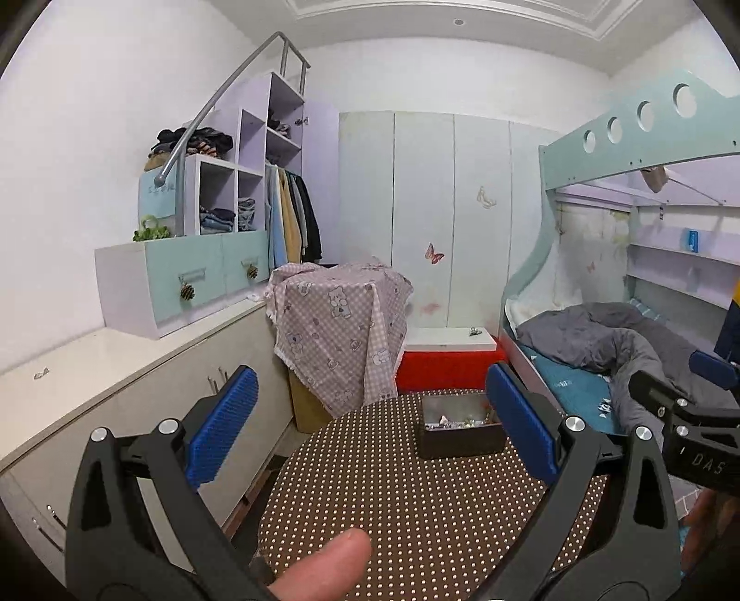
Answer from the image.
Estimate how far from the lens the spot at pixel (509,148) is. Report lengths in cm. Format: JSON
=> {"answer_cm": 158.7}
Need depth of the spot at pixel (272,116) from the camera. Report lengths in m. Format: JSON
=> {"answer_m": 1.611}
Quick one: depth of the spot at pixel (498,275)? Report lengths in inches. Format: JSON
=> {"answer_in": 69.6}
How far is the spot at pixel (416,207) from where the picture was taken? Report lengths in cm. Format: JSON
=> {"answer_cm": 175.8}
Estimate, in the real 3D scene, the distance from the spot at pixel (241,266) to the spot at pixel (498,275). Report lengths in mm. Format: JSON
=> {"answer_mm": 1531}
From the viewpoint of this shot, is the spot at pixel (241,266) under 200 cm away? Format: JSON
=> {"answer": true}
